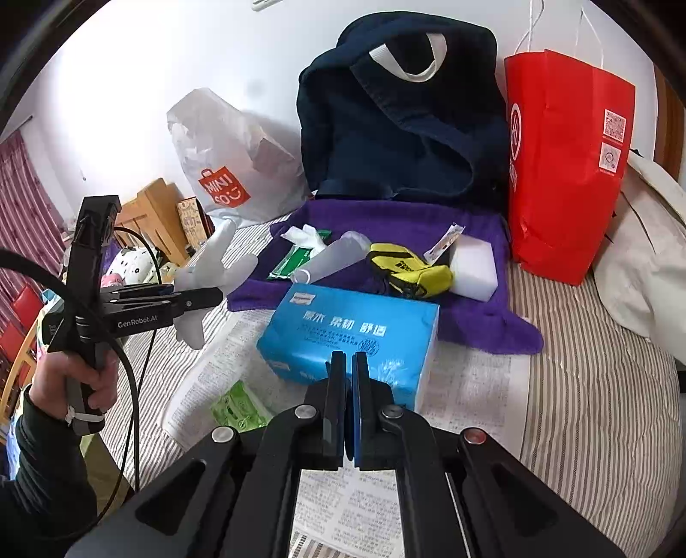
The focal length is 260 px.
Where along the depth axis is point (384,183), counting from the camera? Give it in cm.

41.5 cm.

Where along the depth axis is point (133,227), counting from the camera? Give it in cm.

98.9 cm.

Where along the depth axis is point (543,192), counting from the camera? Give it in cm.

21.2 cm.

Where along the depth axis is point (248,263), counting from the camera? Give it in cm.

24.2 cm.

